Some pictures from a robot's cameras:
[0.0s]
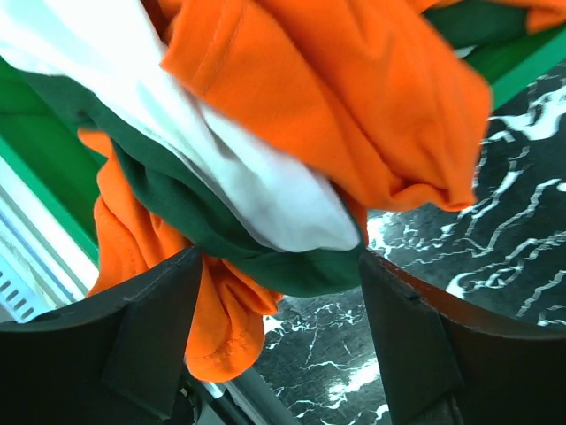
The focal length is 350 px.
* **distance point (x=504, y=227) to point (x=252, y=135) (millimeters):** 205
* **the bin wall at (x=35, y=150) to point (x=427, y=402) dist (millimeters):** 275
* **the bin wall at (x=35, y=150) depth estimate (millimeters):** 238
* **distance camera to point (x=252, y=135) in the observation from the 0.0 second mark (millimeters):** 138
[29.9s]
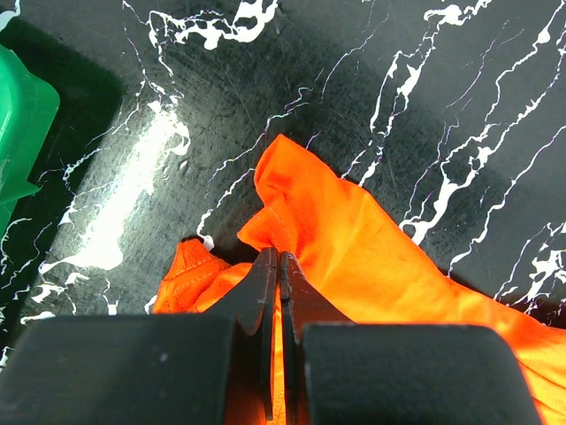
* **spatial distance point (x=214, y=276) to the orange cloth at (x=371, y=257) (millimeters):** 94
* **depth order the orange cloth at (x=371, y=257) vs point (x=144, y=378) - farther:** orange cloth at (x=371, y=257)
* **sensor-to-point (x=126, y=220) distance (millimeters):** 197
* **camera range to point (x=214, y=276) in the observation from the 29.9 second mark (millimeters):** 200
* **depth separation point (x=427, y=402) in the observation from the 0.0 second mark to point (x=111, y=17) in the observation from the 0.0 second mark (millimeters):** 53
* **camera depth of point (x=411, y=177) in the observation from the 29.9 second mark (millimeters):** 206
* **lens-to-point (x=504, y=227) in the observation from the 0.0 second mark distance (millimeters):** 245
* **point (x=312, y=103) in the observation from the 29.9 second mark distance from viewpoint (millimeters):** 188
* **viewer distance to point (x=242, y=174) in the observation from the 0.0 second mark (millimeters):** 146
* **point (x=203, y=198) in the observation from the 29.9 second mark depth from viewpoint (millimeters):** 198
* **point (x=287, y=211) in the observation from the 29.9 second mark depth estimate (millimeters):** 185
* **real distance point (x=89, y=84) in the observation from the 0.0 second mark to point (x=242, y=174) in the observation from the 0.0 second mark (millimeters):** 73
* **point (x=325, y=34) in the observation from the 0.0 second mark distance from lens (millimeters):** 132
